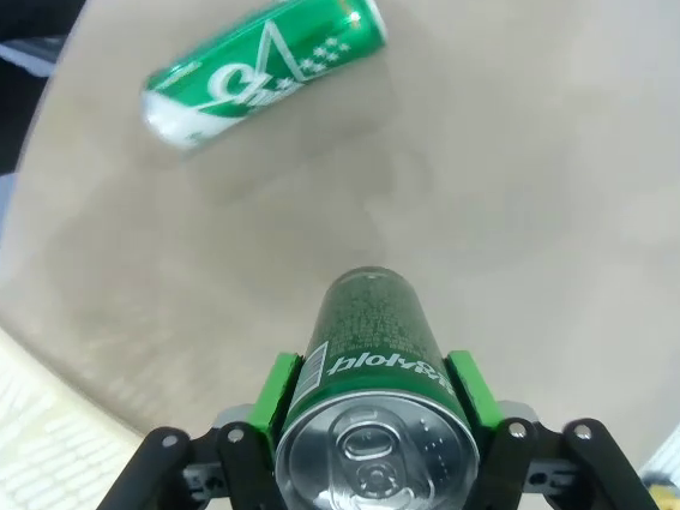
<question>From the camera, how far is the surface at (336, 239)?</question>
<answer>About 27.0 centimeters.</answer>
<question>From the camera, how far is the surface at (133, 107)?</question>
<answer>About 25.7 centimeters.</answer>
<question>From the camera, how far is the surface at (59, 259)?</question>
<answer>About 29.0 centimeters.</answer>
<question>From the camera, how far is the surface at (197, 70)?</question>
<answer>About 20.2 centimeters.</answer>
